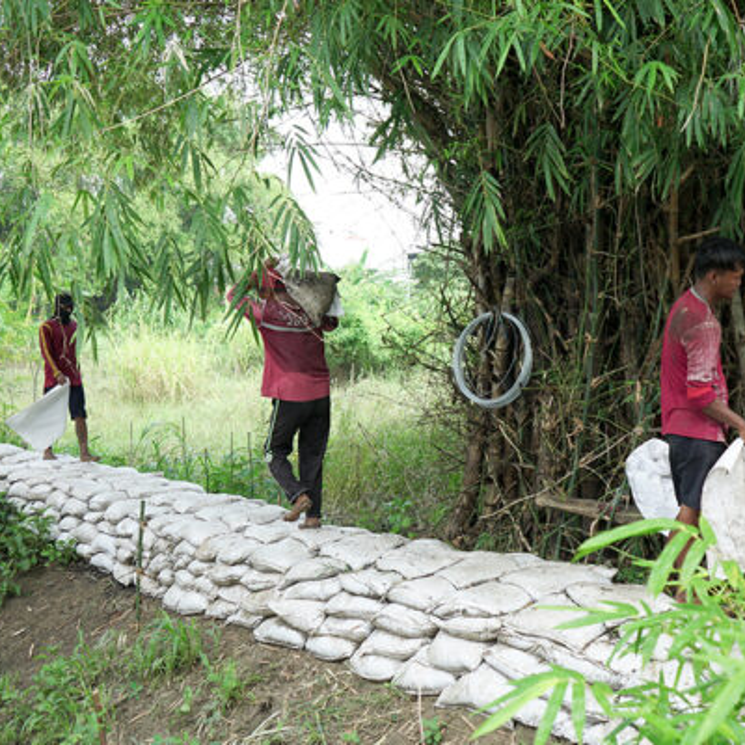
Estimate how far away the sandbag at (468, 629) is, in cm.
306.4
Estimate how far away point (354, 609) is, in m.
3.454
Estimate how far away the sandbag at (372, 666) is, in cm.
322.9
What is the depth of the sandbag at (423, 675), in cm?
306.8
